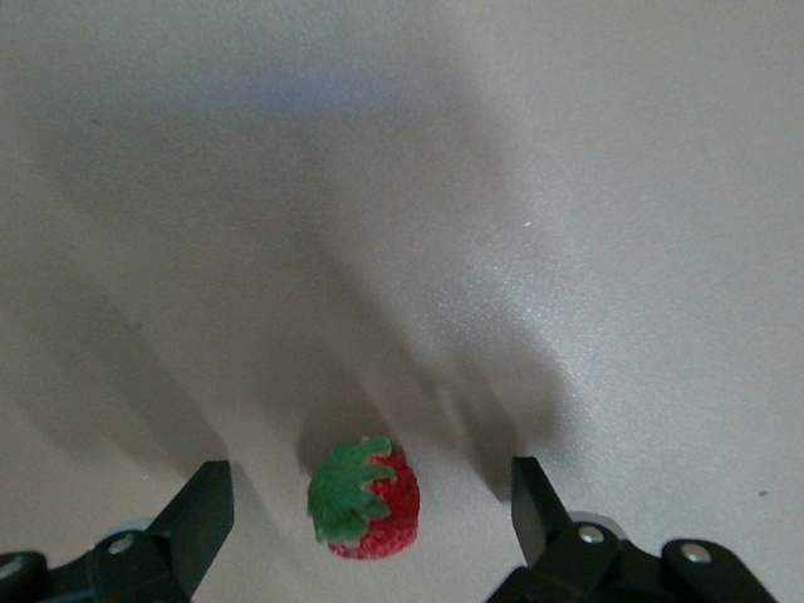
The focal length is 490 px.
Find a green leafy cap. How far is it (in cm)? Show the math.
Pixel: (366, 500)
Endpoints: (351, 441), (351, 545)
Size in pixels = 545 - 441 = 104 px
Physical size ~ 2.7 cm
Distance from the camera = focal length * physical size / size in pixels = 490 * 2.7 / 104 = 12.7 cm
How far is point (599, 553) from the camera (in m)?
0.101
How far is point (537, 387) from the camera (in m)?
0.140
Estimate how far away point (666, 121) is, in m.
0.126
